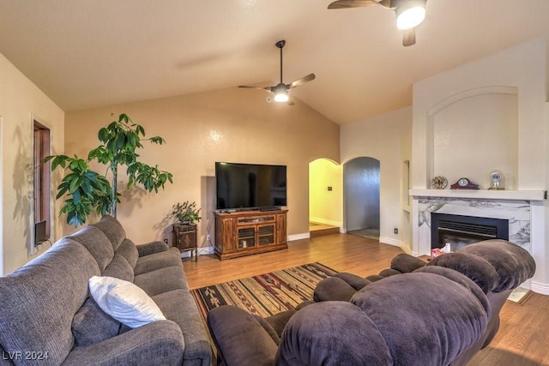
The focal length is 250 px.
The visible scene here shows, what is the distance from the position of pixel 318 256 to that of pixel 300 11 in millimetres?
3728

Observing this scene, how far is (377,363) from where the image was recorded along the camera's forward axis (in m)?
0.61

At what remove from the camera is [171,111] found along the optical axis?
14.7 feet

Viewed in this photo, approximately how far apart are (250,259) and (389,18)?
4.07m

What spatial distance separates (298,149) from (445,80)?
3.00 m

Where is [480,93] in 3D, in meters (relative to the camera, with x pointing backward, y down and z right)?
(-3.59, -1.30, 3.00)

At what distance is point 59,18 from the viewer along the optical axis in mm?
1824

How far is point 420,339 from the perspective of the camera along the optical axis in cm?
67

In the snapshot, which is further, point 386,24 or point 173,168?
point 173,168

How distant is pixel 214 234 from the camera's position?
479cm

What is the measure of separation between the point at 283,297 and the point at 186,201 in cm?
259

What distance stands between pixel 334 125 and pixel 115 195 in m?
5.10

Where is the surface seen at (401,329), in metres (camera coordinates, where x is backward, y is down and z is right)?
(-0.67, 0.40, 0.34)

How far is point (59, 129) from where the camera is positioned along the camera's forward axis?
11.9ft

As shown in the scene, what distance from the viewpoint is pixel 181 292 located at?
1.93m

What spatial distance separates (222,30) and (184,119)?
91.8 inches

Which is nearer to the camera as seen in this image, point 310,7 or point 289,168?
point 310,7

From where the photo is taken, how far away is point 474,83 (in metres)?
3.56

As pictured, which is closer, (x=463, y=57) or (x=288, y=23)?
(x=288, y=23)

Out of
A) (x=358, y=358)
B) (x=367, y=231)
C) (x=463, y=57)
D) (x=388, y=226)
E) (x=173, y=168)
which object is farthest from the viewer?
(x=367, y=231)

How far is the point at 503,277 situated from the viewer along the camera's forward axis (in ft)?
3.85

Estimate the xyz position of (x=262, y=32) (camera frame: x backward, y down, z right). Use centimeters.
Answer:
(-290, -178, -14)

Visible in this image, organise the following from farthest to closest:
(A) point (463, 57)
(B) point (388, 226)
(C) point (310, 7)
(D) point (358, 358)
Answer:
(B) point (388, 226) > (A) point (463, 57) > (C) point (310, 7) > (D) point (358, 358)
